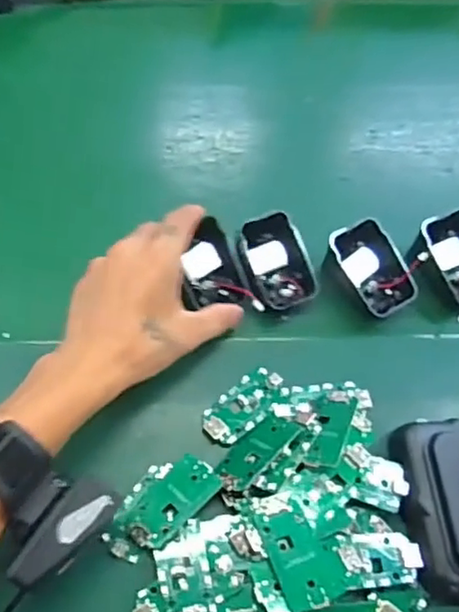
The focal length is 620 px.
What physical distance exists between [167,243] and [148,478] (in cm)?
15.2

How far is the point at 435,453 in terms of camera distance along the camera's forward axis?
0.40 metres

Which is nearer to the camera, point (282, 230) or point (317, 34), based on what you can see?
point (282, 230)

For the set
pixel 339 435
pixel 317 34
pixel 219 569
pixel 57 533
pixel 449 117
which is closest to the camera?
pixel 57 533

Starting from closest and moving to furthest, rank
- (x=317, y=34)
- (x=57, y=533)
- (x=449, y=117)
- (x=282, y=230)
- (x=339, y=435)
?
1. (x=57, y=533)
2. (x=339, y=435)
3. (x=282, y=230)
4. (x=449, y=117)
5. (x=317, y=34)

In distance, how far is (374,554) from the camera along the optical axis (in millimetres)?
383

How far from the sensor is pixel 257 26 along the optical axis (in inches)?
28.44

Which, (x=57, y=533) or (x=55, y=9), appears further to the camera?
(x=55, y=9)

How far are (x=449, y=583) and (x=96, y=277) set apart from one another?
283 millimetres

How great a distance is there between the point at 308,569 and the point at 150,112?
532 mm

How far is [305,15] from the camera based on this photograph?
72.2 centimetres

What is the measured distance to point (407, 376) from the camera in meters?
0.48

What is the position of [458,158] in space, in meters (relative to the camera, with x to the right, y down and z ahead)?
(0.196, -0.127, 0.586)

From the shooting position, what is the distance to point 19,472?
0.30m

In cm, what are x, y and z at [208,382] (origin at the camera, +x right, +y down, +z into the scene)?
(-1.7, 5.6, 44.2)

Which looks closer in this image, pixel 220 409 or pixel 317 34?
pixel 220 409

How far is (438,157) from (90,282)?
351 mm

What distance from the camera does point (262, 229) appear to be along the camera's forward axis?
1.524ft

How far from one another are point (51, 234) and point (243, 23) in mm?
317

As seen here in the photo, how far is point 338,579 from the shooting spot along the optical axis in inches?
13.90

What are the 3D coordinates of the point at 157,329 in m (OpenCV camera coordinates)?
(-0.047, 0.016, 0.383)

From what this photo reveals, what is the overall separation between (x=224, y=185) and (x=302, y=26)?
0.29 metres

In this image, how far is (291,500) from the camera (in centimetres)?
37.2
